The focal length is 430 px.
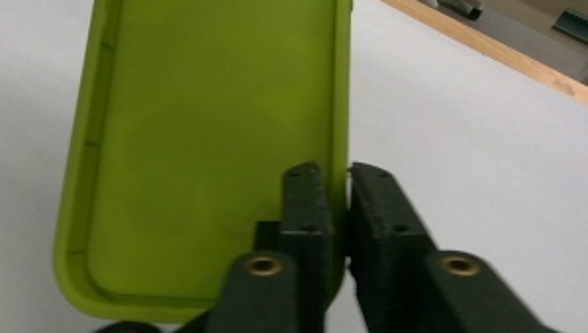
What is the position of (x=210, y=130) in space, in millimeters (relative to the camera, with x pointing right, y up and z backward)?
(-21, 9, -109)

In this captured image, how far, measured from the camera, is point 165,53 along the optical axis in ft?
0.378

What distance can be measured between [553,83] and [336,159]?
43.0cm

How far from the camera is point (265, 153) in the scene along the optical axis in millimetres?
105

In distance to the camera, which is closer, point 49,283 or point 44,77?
point 49,283

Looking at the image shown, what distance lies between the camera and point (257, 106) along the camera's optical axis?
0.356 feet

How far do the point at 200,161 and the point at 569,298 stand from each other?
0.213 meters

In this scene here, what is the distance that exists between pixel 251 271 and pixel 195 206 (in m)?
0.045

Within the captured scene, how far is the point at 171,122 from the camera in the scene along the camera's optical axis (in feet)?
0.363

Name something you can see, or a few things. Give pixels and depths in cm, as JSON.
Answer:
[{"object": "case", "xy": [206, 134], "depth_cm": 10.9}]

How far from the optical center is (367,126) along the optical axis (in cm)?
27.1

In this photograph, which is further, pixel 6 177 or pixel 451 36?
pixel 451 36

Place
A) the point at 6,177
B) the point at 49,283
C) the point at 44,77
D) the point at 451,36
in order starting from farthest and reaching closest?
the point at 451,36, the point at 44,77, the point at 6,177, the point at 49,283

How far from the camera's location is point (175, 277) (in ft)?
0.338

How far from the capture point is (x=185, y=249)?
0.339 feet

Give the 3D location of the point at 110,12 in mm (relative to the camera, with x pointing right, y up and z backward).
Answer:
(-49, 41, -114)

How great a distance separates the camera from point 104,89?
0.112m
